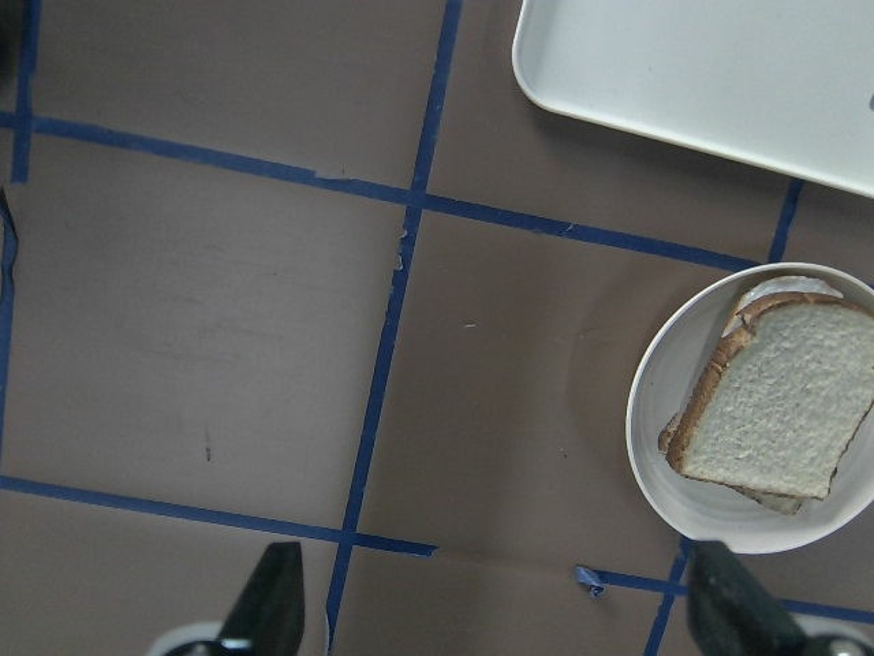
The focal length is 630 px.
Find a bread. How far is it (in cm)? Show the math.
Pixel: (781, 399)
Opposite edges: (731, 485), (842, 299)
Apparent span = sqrt((842 - 731)^2 + (485 - 299)^2) = 217 px
Actual span: about 13.4 cm
Distance from the camera = focal length * actual span / apparent span = 630 * 13.4 / 217 = 38.9 cm
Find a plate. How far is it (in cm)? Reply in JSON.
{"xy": [705, 511], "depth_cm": 44.1}
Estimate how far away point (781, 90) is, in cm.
39.6
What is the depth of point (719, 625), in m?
0.129
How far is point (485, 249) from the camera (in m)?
0.408
